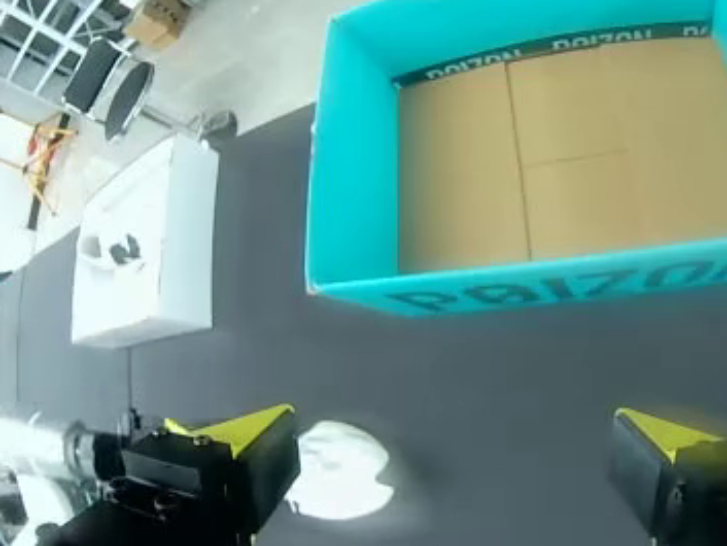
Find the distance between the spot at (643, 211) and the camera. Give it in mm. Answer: The camera is 336 mm from the spot at (643, 211).
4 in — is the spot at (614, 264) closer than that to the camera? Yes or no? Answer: No
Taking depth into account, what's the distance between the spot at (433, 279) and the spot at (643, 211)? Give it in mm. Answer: Roughly 226 mm.
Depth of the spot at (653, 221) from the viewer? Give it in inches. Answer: Close to 13.0 in.
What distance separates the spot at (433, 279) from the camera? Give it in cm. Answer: It's 27.3 cm away.
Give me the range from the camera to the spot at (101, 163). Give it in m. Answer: I'd say 2.971 m.
